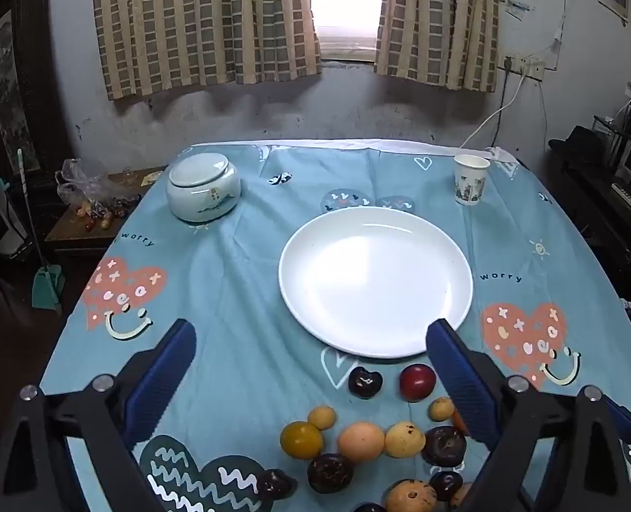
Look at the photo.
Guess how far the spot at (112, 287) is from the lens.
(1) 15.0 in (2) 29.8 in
(1)
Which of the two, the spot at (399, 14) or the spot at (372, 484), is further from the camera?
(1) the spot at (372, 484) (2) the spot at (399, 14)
(2)
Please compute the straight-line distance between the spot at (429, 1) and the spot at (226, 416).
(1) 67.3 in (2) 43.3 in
(2)
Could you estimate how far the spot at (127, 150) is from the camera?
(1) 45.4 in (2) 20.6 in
(1)
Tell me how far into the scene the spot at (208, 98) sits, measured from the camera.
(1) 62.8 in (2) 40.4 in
(2)
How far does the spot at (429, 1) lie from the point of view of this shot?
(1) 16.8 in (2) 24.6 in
(2)
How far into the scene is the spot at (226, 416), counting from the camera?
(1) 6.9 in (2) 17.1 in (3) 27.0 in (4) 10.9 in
(4)
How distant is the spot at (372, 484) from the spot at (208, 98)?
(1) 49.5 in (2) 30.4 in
(1)
